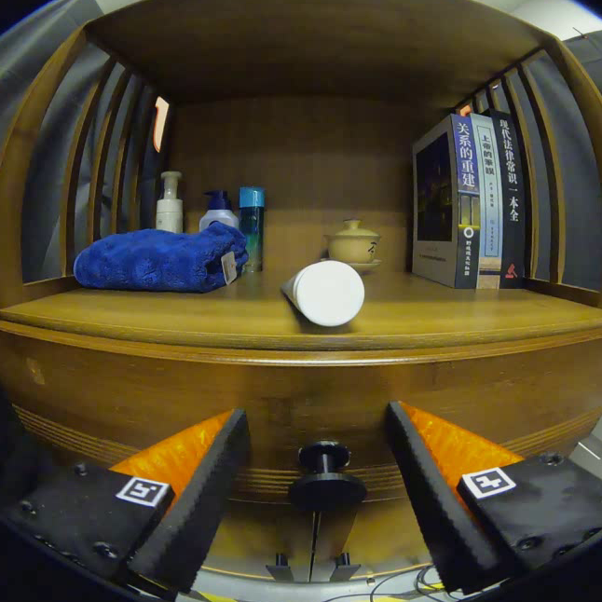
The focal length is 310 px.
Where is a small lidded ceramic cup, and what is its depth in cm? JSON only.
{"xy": [353, 245], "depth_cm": 42.7}
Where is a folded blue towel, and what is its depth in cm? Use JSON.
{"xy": [160, 262], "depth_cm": 26.4}
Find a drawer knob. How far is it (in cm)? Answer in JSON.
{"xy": [324, 476], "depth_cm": 10.6}
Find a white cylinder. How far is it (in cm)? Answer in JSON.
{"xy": [324, 294], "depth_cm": 16.9}
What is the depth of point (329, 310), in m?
0.169
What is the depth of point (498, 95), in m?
0.316
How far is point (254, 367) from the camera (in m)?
0.145
